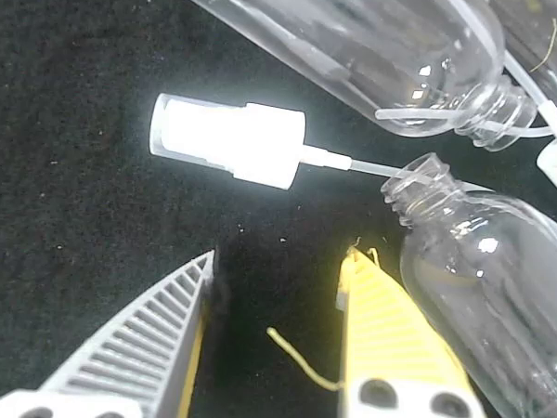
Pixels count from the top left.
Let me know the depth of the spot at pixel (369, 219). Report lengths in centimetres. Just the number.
15.4
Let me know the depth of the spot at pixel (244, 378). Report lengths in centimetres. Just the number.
14.8
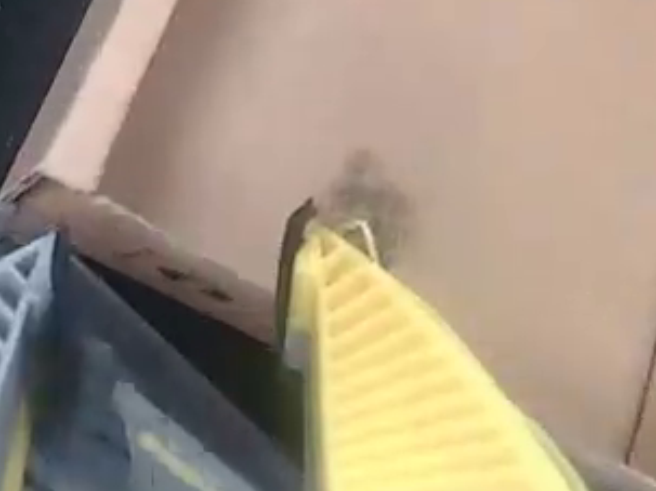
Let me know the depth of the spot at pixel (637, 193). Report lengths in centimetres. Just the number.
25.2
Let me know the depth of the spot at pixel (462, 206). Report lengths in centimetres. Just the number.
22.8
